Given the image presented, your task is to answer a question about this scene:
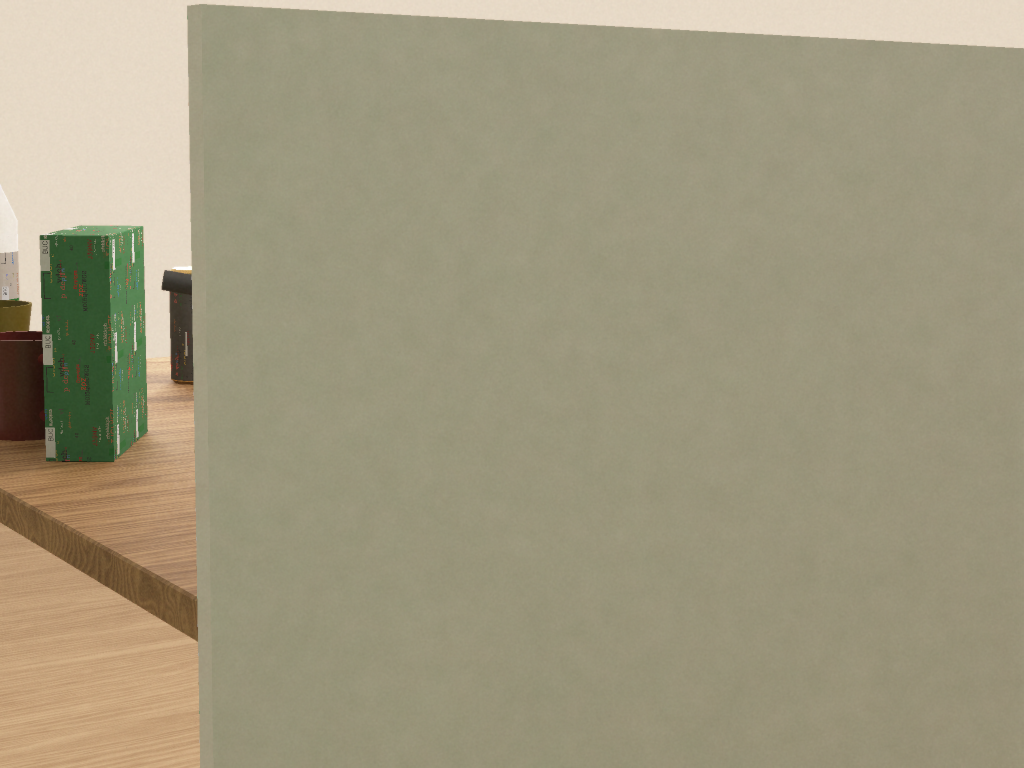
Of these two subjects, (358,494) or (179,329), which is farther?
(179,329)

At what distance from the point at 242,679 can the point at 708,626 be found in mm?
387

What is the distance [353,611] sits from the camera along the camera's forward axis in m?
1.106

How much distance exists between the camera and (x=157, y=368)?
83.09 inches

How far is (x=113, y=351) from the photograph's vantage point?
1.517 meters

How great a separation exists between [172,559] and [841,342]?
1.763 ft

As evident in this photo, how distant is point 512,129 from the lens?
3.701 ft

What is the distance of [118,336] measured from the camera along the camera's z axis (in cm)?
153.7

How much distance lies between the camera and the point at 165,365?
2137mm

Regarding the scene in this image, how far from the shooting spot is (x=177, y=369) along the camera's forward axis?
1979 millimetres

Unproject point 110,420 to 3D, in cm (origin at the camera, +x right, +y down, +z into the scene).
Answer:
(-35.8, 3.3, 151.8)

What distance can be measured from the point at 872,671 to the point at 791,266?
35.4 centimetres

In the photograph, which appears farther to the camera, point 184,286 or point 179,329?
point 179,329

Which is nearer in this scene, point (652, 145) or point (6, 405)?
point (652, 145)

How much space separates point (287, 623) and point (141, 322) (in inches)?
25.02

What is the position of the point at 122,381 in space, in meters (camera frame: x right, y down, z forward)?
(-0.356, -0.002, 1.555)

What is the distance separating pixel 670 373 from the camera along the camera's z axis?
123.3cm
